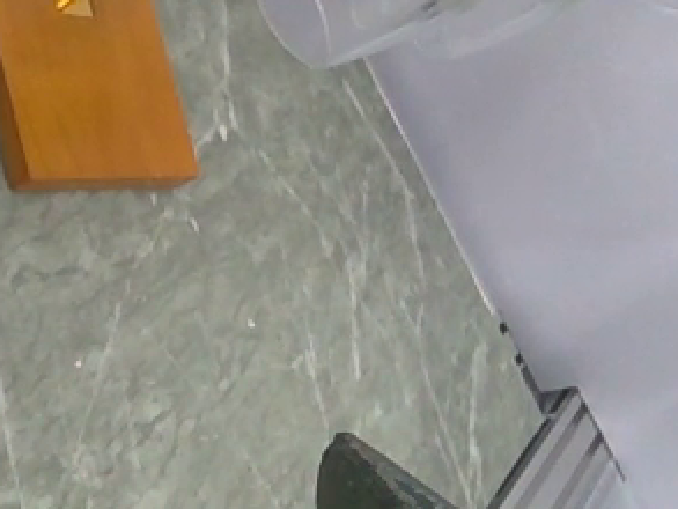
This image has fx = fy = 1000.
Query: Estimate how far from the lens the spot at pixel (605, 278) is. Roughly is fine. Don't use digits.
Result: Eighty-three centimetres
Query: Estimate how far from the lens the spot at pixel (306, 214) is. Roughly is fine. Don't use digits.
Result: Sixty-seven centimetres
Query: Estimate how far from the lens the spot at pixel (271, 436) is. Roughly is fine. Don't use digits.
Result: Fifty-eight centimetres
